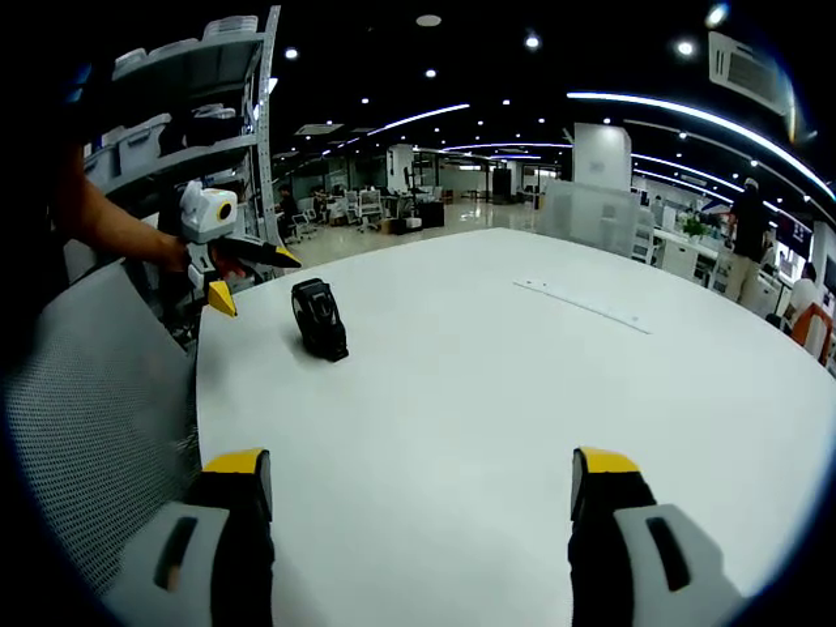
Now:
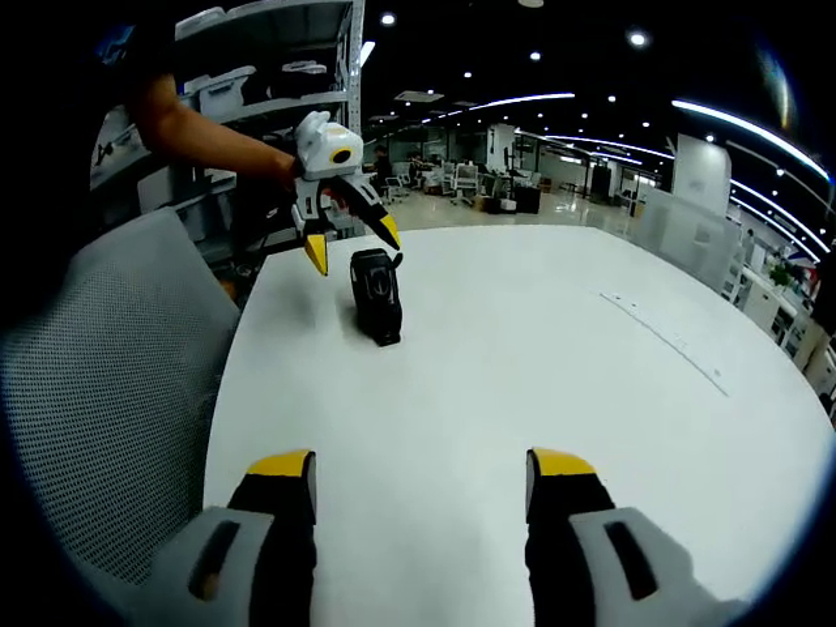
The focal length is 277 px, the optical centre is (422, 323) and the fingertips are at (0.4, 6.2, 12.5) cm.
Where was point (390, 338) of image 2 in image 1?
[341, 353]
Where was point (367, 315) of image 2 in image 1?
[315, 337]
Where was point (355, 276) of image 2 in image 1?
[299, 304]
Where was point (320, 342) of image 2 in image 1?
[274, 369]
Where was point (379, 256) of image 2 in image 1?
[316, 284]
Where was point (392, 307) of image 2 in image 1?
[335, 327]
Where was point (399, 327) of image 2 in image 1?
[345, 343]
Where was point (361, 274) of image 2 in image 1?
[304, 302]
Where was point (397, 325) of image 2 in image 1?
[343, 342]
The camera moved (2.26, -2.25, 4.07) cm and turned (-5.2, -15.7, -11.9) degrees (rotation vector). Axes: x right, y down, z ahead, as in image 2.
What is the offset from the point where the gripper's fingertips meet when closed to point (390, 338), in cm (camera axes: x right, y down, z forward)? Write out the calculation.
Same point in image 1: (341, 353)
Lens distortion: too large to triangulate
Depth by eye ≈ 30.0 cm
Right of the camera = (x − centre x) × depth / focal length = (390 − 422) × 30.0 / 277 = -3.5 cm
Down from the camera = (y − centre y) × depth / focal length = (338 − 323) × 30.0 / 277 = 1.6 cm
From the fingertips = (right, down, depth) − fingertips = (-3.5, 1.6, 30.0) − (0.4, 6.2, 12.5) = (-3.9, -4.6, 17.5) cm
Between the fingers? no
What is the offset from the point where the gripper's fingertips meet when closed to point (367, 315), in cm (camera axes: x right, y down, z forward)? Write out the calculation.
Same point in image 1: (315, 337)
Lens distortion: too large to triangulate
Depth by eye ≈ 30.8 cm
Right of the camera = (x − centre x) × depth / focal length = (367 − 422) × 30.8 / 277 = -6.1 cm
Down from the camera = (y − centre y) × depth / focal length = (315 − 323) × 30.8 / 277 = -0.9 cm
From the fingertips = (right, down, depth) − fingertips = (-6.1, -0.9, 30.8) − (0.4, 6.2, 12.5) = (-6.5, -7.1, 18.3) cm
Between the fingers? no
